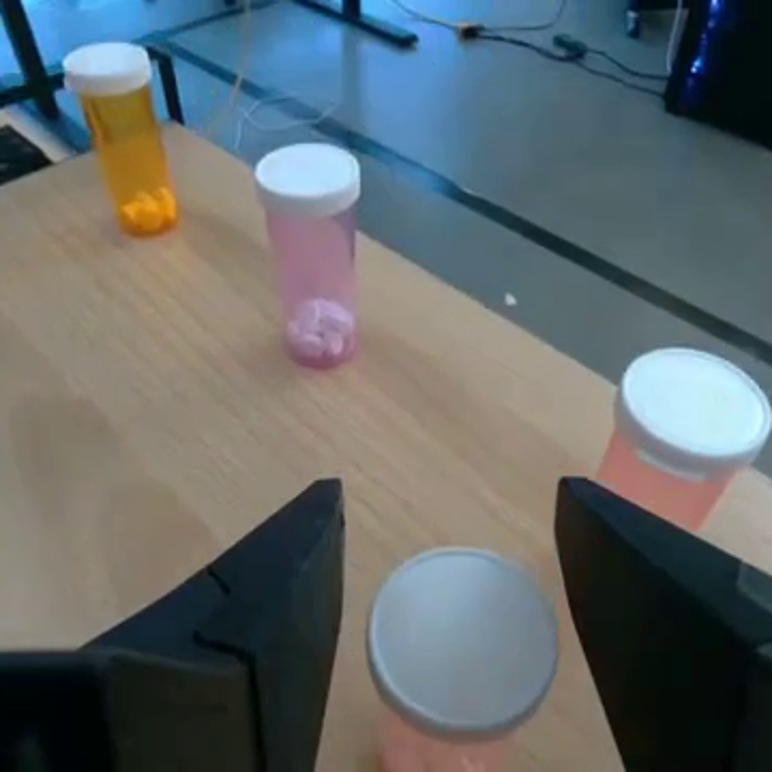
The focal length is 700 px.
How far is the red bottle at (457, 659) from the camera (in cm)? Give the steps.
Physical size ≈ 2.5 cm
Endpoints: (367, 659), (556, 659)
Apparent size = 556 - 367 = 189 px
Distance = focal length × physical size / apparent size = 700 × 2.5 / 189 = 9.3 cm
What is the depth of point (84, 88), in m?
0.220
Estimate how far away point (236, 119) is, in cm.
238.9
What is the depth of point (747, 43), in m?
2.188
